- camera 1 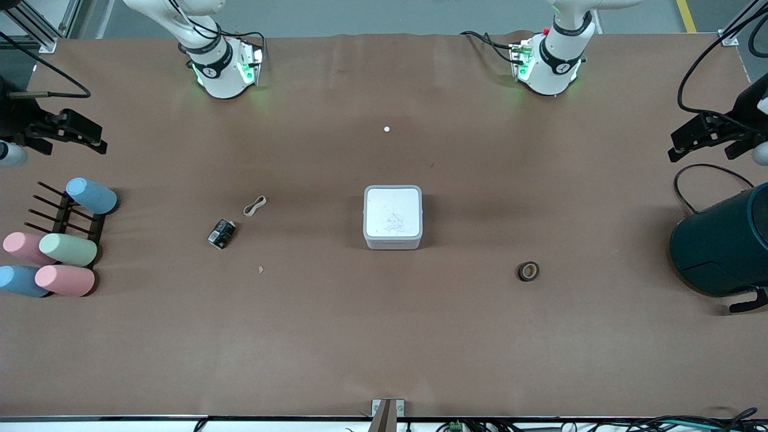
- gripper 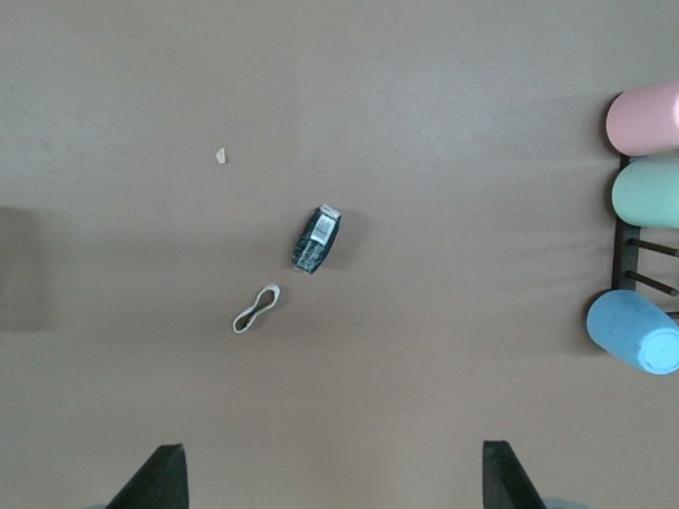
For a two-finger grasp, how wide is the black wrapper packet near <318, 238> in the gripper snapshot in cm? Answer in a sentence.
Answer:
That'd be about 3.9 cm.
